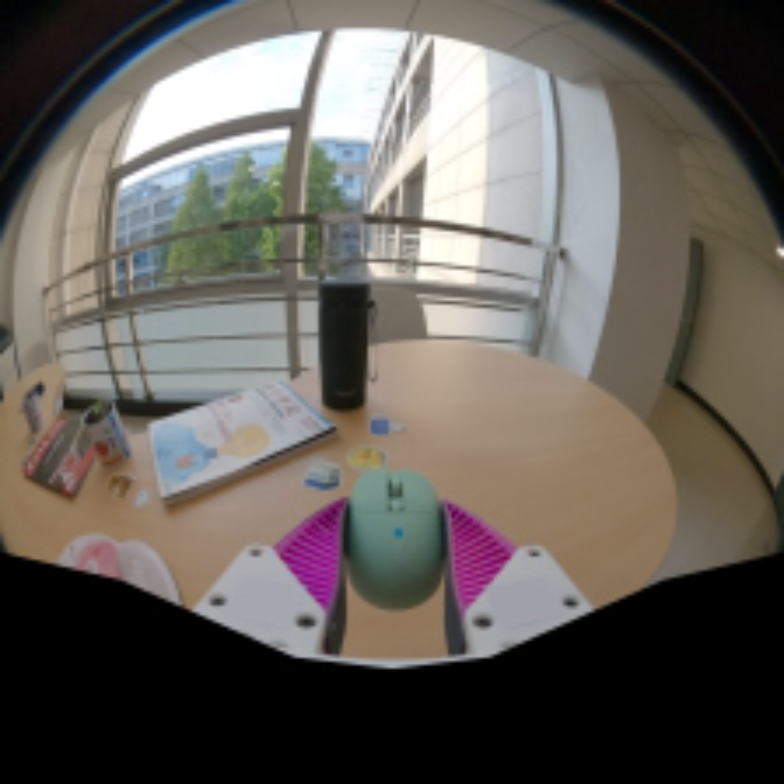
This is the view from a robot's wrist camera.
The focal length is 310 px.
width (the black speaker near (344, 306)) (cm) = 7.4
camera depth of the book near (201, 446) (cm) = 38.5
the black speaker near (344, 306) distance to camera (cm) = 45.0
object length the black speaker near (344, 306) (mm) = 209
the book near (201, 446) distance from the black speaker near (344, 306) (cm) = 30.5
